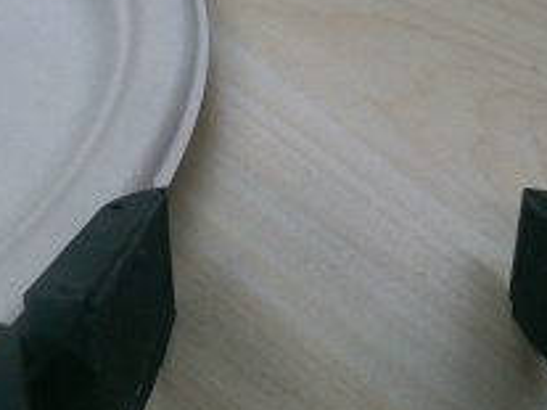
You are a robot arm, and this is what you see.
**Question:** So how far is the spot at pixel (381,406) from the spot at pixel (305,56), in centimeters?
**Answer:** Approximately 8.0 cm

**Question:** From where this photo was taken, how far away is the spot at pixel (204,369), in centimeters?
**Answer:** Approximately 10.1 cm

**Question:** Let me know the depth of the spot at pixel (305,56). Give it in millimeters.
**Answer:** Approximately 136 mm

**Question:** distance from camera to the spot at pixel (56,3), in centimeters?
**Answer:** Approximately 14.7 cm

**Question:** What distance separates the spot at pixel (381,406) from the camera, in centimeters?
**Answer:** Approximately 9.7 cm

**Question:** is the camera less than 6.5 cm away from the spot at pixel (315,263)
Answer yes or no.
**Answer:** No

